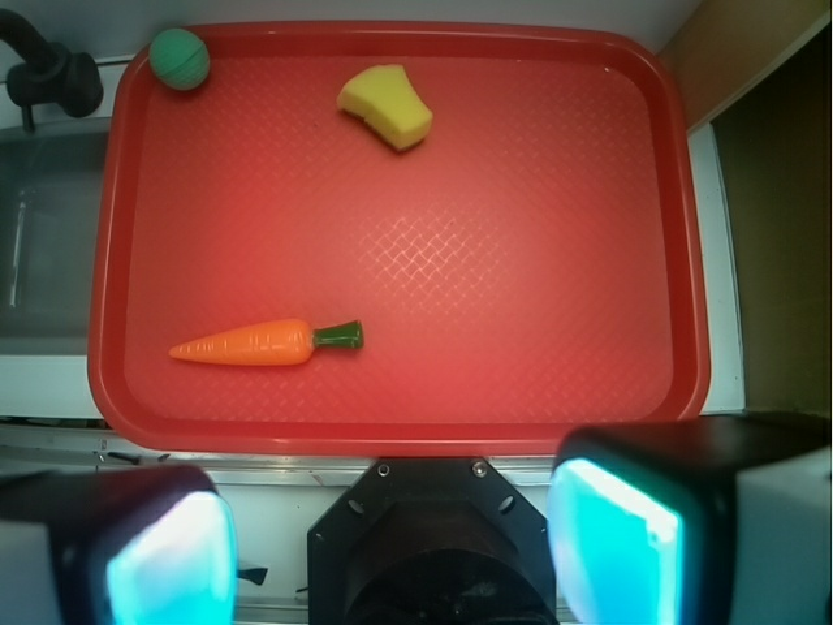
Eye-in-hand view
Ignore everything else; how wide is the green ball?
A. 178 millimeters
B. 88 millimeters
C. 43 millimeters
C
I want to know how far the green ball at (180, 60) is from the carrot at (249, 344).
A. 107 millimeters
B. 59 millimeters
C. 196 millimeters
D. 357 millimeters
C
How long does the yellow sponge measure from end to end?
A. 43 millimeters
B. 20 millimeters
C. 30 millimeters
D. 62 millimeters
D
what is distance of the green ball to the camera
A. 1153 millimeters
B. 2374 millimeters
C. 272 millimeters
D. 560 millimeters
C
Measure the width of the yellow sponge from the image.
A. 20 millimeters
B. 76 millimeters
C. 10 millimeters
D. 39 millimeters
D
